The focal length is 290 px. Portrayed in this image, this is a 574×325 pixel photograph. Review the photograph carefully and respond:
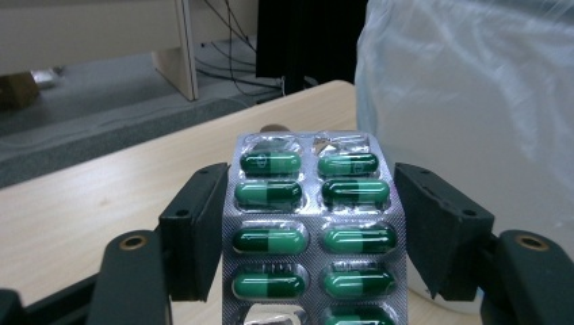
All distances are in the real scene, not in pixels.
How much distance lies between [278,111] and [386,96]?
0.34 meters

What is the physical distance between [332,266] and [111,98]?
1948mm

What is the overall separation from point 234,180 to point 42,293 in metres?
0.28

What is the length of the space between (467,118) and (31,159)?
1637 mm

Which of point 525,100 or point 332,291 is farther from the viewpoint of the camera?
point 525,100

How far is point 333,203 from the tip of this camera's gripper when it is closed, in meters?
0.03

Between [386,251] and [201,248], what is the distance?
5.0 cm

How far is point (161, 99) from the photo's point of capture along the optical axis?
1.73 m

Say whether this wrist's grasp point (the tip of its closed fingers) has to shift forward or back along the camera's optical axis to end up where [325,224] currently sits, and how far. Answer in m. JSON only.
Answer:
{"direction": "back", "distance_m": 0.027}

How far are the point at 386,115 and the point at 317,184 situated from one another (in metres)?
0.13

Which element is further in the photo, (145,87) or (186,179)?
(145,87)

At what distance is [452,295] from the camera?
0.07 meters

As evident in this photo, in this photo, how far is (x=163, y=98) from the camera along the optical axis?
1.74 metres

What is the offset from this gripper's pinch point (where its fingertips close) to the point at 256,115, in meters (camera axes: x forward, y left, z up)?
(0.389, 0.062, 0.088)

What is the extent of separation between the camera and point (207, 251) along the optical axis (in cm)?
7.5

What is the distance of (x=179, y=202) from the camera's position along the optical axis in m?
0.07

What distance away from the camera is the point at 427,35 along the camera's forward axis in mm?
163

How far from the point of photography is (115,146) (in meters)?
1.38

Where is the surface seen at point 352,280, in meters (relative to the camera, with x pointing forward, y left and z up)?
(0.080, -0.018, -0.032)

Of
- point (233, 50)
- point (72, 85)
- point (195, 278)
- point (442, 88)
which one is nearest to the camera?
point (195, 278)

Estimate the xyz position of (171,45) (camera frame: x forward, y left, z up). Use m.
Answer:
(1.493, 0.592, 0.599)

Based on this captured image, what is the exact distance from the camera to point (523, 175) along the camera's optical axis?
0.15 meters

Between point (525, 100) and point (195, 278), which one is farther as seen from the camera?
point (525, 100)

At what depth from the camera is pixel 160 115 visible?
63.10 inches

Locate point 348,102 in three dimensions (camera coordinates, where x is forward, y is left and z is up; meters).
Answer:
(0.570, -0.119, 0.117)

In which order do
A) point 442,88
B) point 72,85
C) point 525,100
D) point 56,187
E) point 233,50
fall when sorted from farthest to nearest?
point 233,50 > point 72,85 > point 56,187 > point 442,88 > point 525,100

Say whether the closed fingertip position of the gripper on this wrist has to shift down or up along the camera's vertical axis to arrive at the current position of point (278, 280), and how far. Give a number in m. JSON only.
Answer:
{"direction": "down", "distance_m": 0.025}
